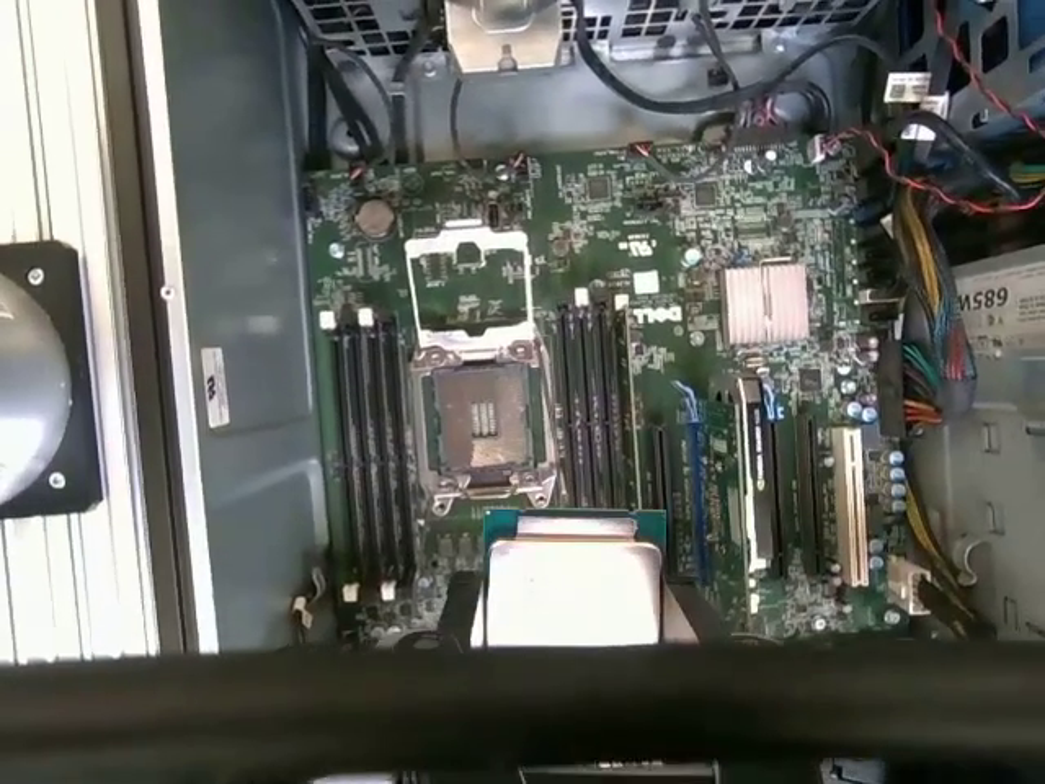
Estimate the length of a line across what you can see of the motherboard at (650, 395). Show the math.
Actual size: about 31.1 cm
Endpoints: (320, 415), (876, 382)
Size in pixels = sqrt((876 - 320)^2 + (415 - 382)^2) = 557 px
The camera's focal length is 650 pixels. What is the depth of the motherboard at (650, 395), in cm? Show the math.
Distance = focal length * actual size / size in pixels = 650 * 31.1 / 557 = 36.3 cm
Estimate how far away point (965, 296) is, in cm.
31.5
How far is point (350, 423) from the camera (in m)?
0.357
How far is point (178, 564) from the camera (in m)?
0.212
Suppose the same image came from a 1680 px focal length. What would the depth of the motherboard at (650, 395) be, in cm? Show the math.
Distance = focal length * actual size / size in pixels = 1680 * 31.1 / 557 = 93.8 cm
